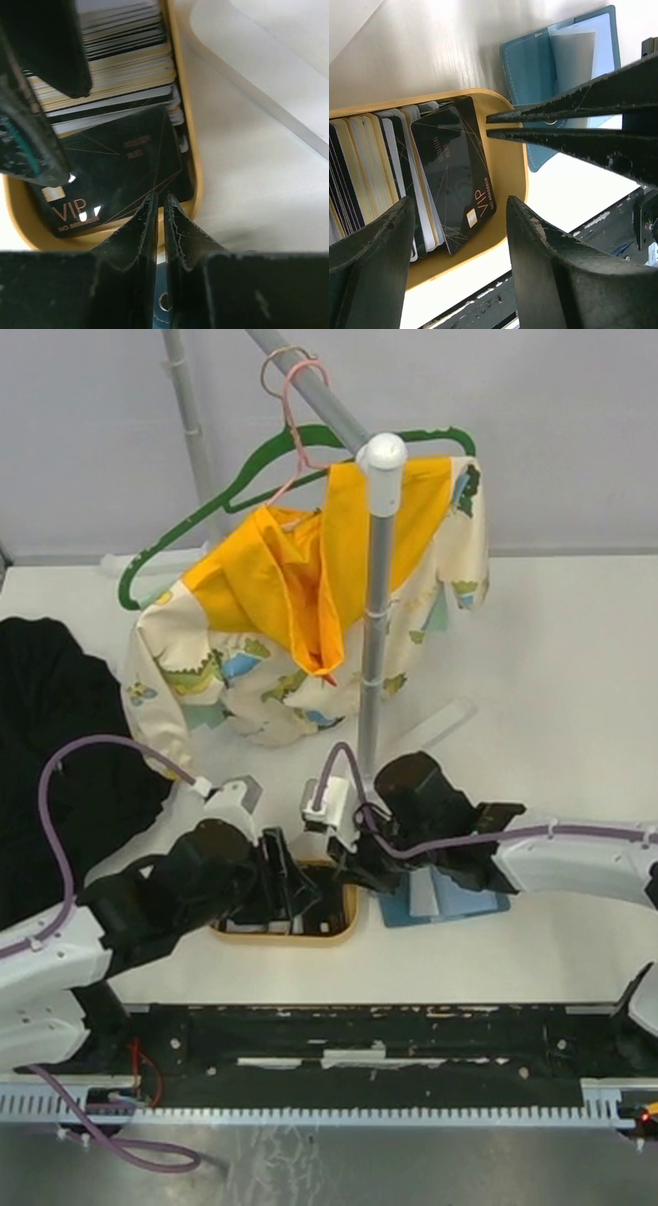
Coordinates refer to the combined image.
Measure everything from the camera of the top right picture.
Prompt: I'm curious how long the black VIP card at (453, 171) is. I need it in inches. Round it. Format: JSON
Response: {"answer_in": 3}

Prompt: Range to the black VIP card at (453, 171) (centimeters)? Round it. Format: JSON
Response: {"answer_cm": 18}

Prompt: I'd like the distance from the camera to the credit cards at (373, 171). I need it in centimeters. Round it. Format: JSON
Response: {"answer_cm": 15}

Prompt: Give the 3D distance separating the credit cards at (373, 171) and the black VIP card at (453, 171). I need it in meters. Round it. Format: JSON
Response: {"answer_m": 0.05}

